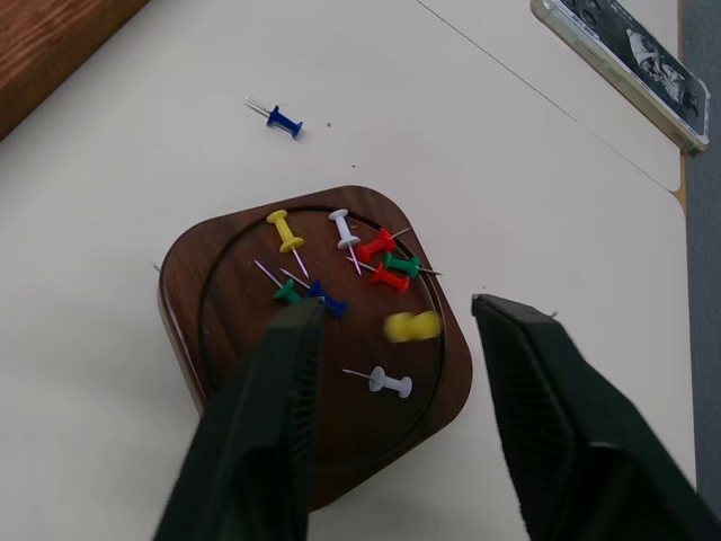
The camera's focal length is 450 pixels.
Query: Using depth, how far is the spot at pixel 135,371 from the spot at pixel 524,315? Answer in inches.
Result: approximately 4.1 in
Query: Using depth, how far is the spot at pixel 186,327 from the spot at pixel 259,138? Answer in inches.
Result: approximately 3.1 in
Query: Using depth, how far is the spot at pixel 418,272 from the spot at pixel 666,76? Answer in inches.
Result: approximately 11.7 in
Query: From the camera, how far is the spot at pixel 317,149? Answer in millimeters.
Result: approximately 174 mm
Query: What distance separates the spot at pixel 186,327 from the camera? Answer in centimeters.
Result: approximately 11.8 cm
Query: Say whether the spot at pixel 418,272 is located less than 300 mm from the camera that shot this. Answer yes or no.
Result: yes
